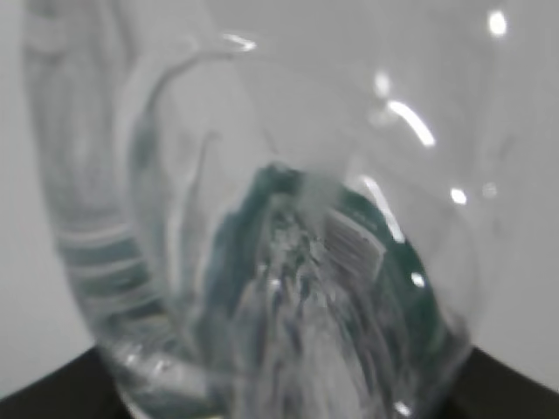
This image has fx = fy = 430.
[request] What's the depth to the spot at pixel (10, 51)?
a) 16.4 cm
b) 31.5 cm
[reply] b) 31.5 cm
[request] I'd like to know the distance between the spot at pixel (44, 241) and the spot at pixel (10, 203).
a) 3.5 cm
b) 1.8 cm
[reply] a) 3.5 cm
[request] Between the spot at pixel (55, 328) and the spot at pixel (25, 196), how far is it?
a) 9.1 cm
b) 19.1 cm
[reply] a) 9.1 cm
